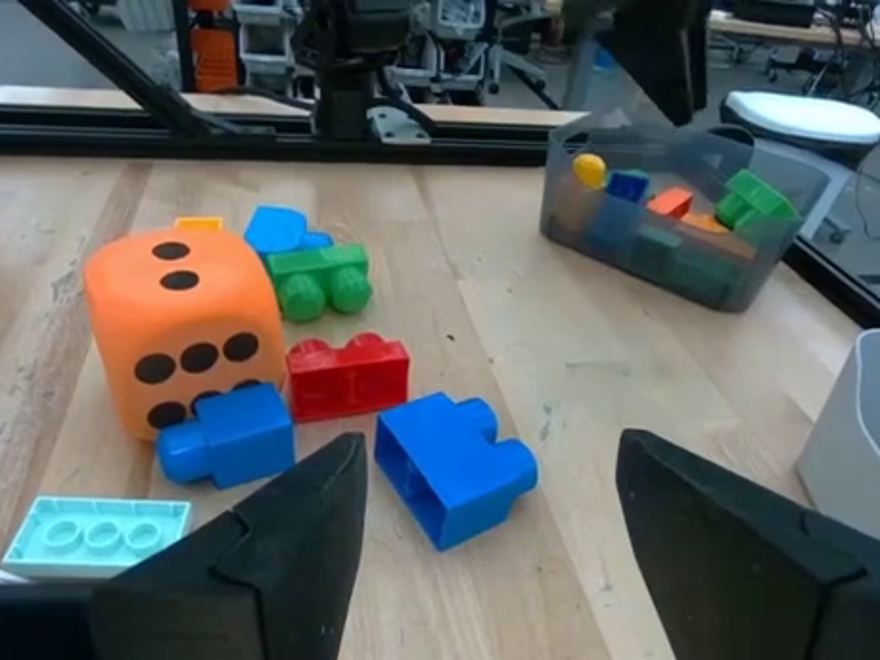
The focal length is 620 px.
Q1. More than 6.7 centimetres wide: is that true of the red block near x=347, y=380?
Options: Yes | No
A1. No

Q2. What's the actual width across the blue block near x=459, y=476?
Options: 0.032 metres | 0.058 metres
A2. 0.058 metres

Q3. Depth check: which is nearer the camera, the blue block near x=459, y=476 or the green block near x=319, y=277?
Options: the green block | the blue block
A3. the blue block

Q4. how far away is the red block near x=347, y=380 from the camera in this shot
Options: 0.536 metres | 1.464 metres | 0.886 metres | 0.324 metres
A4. 0.324 metres

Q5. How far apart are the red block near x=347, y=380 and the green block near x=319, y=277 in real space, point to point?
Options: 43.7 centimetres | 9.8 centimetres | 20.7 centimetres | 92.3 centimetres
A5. 9.8 centimetres

